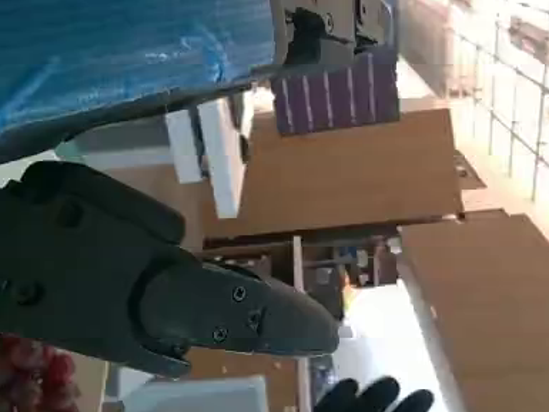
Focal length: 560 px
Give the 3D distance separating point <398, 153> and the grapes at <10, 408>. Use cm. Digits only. 343
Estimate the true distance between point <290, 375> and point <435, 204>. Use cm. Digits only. 156
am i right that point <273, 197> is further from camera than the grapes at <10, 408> Yes.
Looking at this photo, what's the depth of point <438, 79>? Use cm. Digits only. 472
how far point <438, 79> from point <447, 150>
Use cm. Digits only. 139
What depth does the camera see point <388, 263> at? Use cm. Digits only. 334
